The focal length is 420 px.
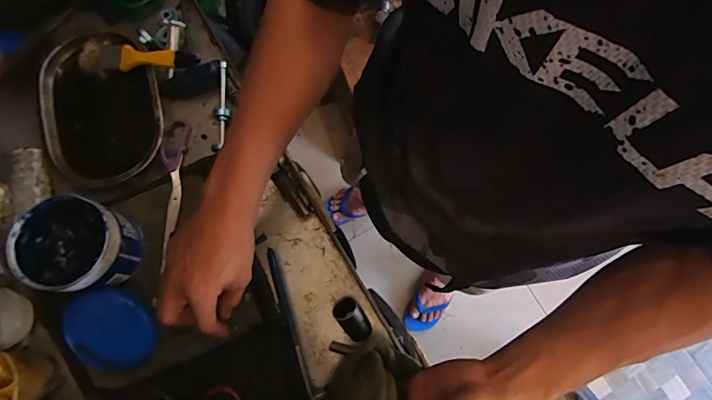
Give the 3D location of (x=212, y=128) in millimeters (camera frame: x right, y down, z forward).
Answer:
(-192, -96, 569)

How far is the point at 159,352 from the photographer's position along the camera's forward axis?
0.496 metres

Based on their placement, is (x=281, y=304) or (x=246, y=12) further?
(x=246, y=12)

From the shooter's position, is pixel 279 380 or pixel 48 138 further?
pixel 48 138

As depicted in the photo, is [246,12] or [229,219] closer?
[229,219]

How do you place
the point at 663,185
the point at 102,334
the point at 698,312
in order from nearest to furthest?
the point at 663,185 < the point at 698,312 < the point at 102,334

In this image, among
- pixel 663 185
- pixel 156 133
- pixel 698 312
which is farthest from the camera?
pixel 156 133

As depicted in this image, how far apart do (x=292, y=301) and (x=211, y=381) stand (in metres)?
0.129

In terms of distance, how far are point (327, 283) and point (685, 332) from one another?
1.148ft

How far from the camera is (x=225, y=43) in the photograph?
1.249 meters

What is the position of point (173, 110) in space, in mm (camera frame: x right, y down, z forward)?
(-248, -122, 575)

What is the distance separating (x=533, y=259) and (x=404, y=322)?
93.9cm

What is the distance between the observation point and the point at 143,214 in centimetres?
53.8

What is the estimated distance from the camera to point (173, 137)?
1.865 ft

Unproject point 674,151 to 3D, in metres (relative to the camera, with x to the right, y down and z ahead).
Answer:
(0.152, -0.023, 0.202)

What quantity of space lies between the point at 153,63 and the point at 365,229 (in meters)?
0.940

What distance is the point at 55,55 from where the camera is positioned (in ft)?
1.867

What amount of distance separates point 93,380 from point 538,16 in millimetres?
569

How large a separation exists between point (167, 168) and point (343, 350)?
0.325m

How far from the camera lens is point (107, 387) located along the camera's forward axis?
492 millimetres

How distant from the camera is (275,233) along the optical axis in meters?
0.533

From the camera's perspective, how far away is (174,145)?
567mm

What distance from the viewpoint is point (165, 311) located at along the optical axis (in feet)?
1.401
